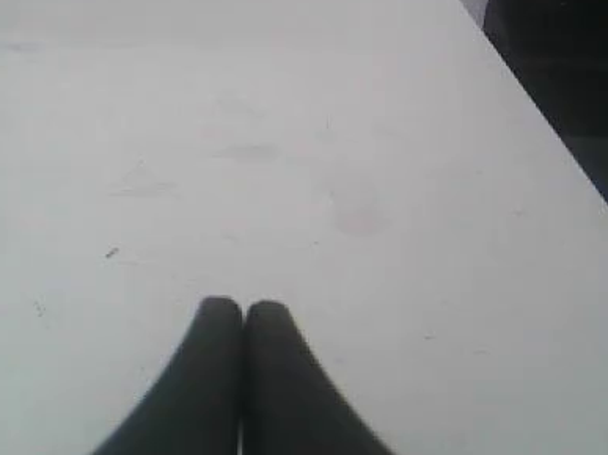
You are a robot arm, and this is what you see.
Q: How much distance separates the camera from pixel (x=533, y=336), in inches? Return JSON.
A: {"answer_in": 14.0}
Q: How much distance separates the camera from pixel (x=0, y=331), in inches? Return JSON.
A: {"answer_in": 12.4}
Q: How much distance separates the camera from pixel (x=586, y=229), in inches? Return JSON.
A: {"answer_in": 16.5}
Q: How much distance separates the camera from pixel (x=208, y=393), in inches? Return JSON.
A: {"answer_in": 3.6}
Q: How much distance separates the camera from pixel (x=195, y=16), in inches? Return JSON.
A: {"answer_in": 20.8}
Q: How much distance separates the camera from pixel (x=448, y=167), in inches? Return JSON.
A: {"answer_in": 17.4}
